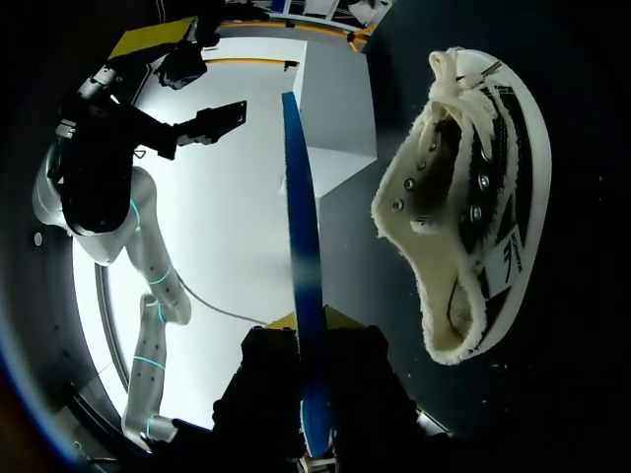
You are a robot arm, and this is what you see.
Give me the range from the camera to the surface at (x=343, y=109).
32.0 centimeters

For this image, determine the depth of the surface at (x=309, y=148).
31.0 centimeters

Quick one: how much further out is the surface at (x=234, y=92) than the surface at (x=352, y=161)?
106.9 centimeters

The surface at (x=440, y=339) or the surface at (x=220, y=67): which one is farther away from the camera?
The surface at (x=220, y=67)

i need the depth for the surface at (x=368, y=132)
33.0 centimeters

